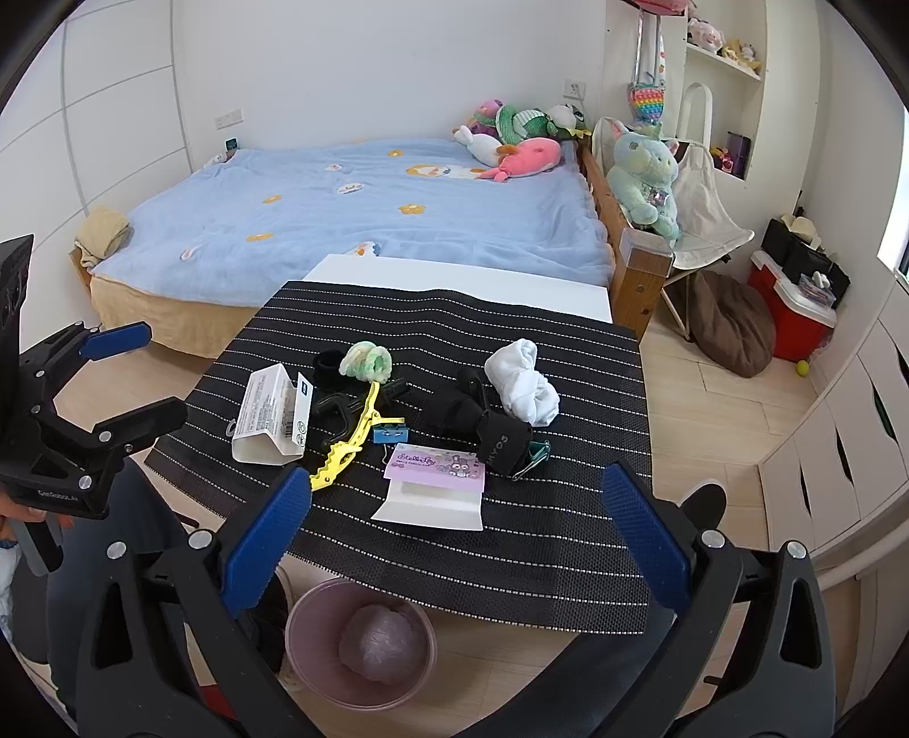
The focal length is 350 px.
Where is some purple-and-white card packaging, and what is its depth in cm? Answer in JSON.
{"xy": [435, 485], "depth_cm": 21.1}
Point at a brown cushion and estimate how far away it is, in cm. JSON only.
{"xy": [729, 324], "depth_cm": 96.9}
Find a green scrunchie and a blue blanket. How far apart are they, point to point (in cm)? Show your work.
Green scrunchie: at (366, 361), depth ≈ 27.7 cm
Blue blanket: at (368, 227), depth ≈ 67.5 cm
Offset in the image plane ≈ 30.7 cm
Depth offset = 67.5 - 27.7 = 39.8 cm
Straight-line distance = sqrt(offset in the image plane^2 + depth offset^2) = sqrt(30.7^2 + 39.8^2) = 50.3 cm
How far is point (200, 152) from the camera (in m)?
1.490
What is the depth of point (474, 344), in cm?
32.9
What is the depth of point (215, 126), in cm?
136.4
